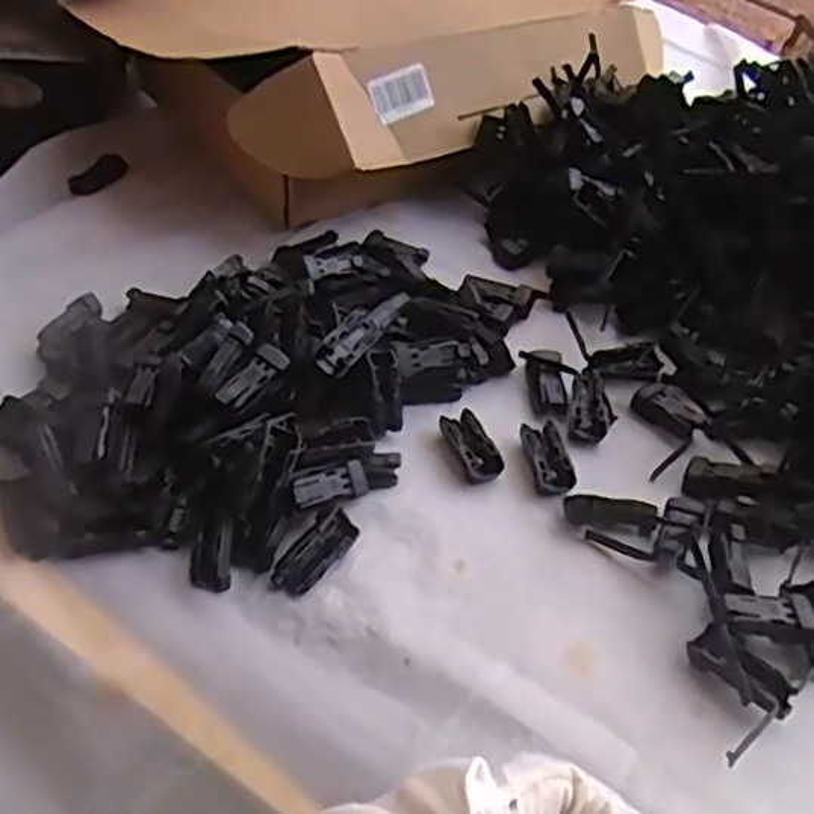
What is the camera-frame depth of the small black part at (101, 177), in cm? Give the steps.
Opposite edges: (70, 192), (124, 159)
True size across the view ≈ 4.8 cm
Size in the image = √((124 − 70)² + (192 − 159)²) = 63 px
Focal length ≈ 860 px
Depth = focal length × true size ÷ size in the image = 860 × 4.8 ÷ 63 = 65.5 cm
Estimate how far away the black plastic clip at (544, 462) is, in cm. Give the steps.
Opposite edges: (525, 423), (549, 496)
True size across the view ≈ 4.3 cm
Size in the image = √((549 − 525)² + (496 − 423)²) = 77 px
Depth = focal length × true size ÷ size in the image = 860 × 4.3 ÷ 77 = 48.0 cm
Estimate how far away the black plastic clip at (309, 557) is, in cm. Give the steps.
Opposite edges: (345, 512), (276, 589)
True size across the view ≈ 5.1 cm
Size in the image = √((345 − 276)² + (589 − 512)²) = 103 px
Depth = focal length × true size ÷ size in the image = 860 × 5.1 ÷ 103 = 42.6 cm
